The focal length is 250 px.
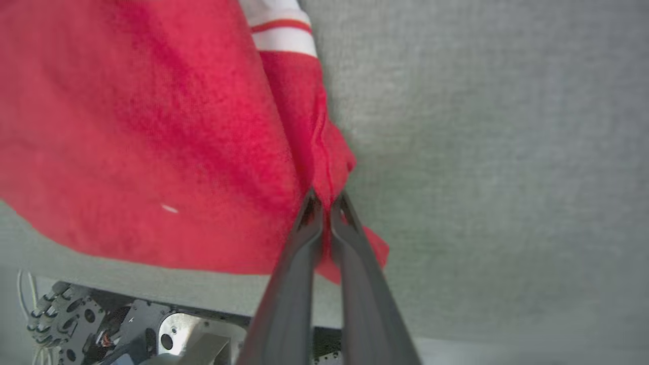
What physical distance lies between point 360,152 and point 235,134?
6.1 centimetres

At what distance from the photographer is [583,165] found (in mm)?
101

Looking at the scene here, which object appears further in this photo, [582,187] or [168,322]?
[168,322]

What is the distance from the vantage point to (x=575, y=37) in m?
0.094

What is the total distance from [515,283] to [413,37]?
12.4 cm

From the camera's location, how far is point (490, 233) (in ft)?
0.373

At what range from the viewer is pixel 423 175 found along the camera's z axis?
0.113 m

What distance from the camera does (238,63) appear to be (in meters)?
0.107

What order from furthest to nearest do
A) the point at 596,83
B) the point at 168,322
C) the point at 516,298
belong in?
1. the point at 168,322
2. the point at 516,298
3. the point at 596,83

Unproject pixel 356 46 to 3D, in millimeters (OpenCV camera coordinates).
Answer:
(14, -58, 107)

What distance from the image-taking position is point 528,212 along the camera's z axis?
0.109 metres

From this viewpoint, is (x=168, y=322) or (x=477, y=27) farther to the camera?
(x=168, y=322)

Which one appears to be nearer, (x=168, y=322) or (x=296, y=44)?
(x=296, y=44)

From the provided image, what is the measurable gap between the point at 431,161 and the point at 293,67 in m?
0.075

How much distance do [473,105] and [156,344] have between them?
49.7cm

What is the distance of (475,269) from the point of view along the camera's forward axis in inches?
4.65

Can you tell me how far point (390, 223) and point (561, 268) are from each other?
8.2 cm

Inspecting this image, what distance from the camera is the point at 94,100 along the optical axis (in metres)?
0.127

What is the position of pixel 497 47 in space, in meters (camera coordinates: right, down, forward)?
(0.072, -0.055, 0.099)

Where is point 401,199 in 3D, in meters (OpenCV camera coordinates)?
(0.037, 0.009, 0.117)

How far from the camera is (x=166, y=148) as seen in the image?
12.8 centimetres

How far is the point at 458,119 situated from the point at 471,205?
0.039 metres

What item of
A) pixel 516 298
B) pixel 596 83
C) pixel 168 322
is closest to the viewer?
pixel 596 83
